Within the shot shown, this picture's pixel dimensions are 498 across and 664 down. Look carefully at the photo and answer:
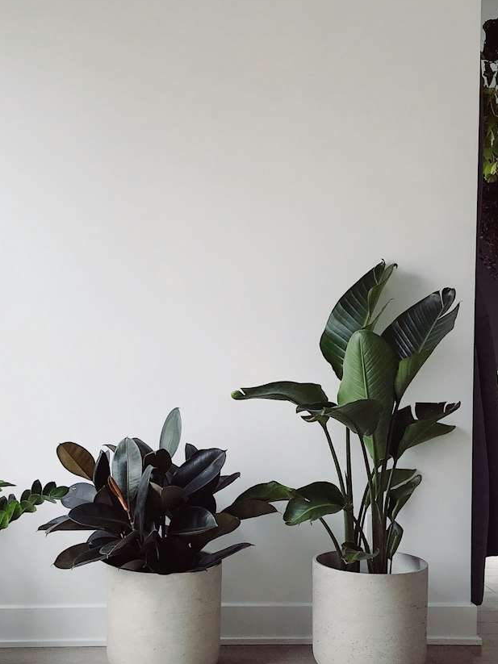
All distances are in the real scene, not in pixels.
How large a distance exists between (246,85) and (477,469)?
4.78ft

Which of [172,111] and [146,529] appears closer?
[146,529]

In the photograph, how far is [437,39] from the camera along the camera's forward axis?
2.85 metres

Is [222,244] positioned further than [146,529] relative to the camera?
Yes

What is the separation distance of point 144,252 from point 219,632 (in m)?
1.19

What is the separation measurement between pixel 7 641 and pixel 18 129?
1.63 metres

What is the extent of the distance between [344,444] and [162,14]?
1.50m

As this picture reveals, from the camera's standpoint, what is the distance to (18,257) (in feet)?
8.95

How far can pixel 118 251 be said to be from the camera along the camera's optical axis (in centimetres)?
276

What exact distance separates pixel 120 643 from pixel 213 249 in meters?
1.23

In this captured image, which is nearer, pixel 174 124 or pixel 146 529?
pixel 146 529

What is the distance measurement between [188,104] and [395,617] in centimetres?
168

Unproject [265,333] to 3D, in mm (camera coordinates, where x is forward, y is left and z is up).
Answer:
(2804, -53, -6)

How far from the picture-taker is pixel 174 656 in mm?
2351

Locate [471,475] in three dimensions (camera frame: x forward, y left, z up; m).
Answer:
(2.86, -0.73, -0.47)

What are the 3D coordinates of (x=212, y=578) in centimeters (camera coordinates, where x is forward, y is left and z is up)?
(241, 10, -69)

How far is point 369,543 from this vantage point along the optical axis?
279 centimetres

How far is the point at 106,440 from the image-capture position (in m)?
2.76

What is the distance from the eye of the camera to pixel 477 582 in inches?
111

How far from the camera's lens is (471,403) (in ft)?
9.36

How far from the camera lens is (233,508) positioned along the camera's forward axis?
2490mm
